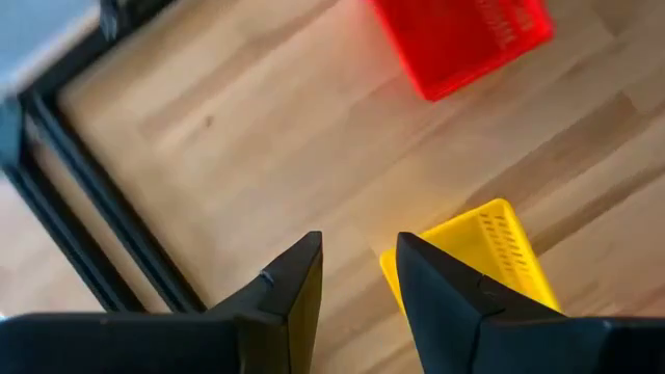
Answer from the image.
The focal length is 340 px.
> Compute the depth of point (559, 35) in camera coordinates.
12.1 inches.
> How far is point (559, 35) located from point (558, 296)?
9.7 inches.
> What's the distance to point (165, 150) from the camera position?
13.2 inches.
> Range to point (173, 216)?
13.3 inches.
> How far would I have to move to get from point (130, 84) to point (165, 150) in a straight line?
2.9 inches.
> What's the distance from my viewpoint to point (130, 84)?
13.0 inches.
